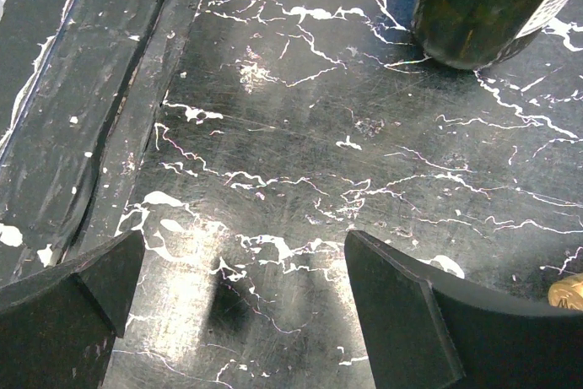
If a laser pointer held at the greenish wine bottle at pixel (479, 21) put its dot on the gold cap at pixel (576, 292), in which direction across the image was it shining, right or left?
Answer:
Right
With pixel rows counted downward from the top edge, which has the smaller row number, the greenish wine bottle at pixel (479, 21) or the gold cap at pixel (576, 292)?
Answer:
The greenish wine bottle
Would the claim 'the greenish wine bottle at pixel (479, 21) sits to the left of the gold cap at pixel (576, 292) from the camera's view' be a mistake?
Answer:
No
